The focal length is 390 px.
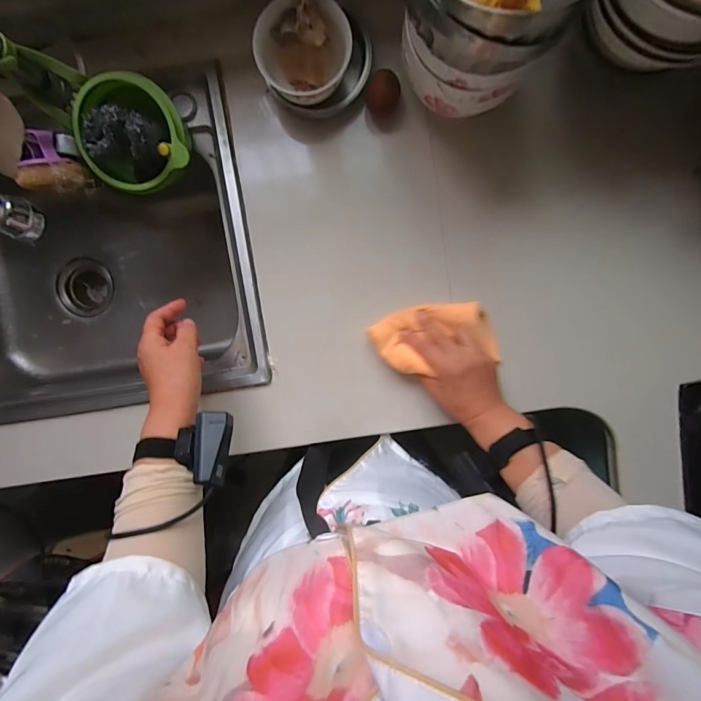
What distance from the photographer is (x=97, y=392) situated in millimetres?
770

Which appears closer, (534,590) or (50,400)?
(534,590)

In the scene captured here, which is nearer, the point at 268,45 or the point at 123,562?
the point at 123,562

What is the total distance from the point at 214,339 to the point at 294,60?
17.54 inches

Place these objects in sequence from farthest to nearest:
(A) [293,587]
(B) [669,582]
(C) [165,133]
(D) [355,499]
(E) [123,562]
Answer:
(C) [165,133] > (D) [355,499] > (E) [123,562] > (B) [669,582] > (A) [293,587]

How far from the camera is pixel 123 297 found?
749 millimetres

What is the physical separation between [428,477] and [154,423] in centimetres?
34.0

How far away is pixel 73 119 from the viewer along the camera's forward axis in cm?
47.3

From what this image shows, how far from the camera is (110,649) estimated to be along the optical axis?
0.761 ft

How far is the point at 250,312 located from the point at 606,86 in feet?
1.74

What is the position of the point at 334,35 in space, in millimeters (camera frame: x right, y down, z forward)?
(-20, -363, 480)

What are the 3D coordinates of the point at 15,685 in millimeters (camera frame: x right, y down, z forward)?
(-191, 192, 207)

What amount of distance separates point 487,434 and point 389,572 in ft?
0.94

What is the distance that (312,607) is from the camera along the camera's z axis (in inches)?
7.87

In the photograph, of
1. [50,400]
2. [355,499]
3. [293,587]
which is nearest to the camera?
[293,587]

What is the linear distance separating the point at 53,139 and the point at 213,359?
1.073ft

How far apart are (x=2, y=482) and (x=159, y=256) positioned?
0.49 m

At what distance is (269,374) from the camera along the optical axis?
55.1 centimetres

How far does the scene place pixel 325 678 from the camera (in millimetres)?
167

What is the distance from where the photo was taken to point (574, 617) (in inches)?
8.03

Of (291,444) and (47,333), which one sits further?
(47,333)

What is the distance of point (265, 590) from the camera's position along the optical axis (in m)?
0.23

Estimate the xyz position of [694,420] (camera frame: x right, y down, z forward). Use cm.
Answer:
(54.5, 11.4, 62.5)
